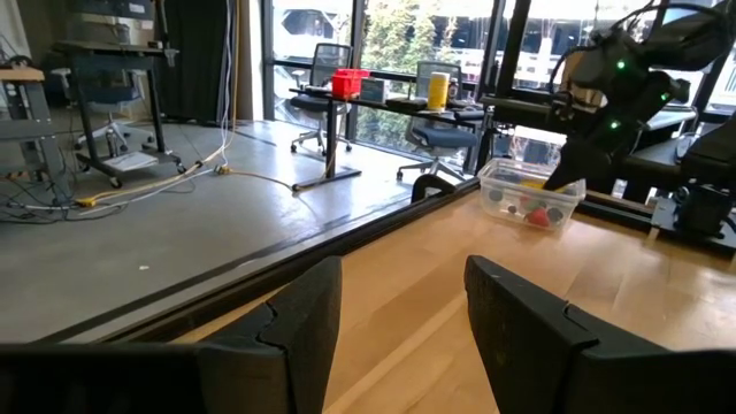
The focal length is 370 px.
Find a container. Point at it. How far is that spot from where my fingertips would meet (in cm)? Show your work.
Where the fingertips would meet: at (406, 276), depth ≈ 11.0 cm
Container: at (514, 199), depth ≈ 60.1 cm
Ahead = object depth - fingertip depth = 60.1 - 11.0 = 49.1 cm
Right of the fingertips ≈ 22.2 cm
Down from the fingertips ≈ -3.8 cm
Total distance = sqrt(ahead^2 + right^2 + down^2) = sqrt(49.1^2 + 22.2^2 + (-3.8)^2) = 54.0 cm
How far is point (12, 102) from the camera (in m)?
2.227
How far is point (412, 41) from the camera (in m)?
3.562
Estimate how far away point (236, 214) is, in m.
2.518
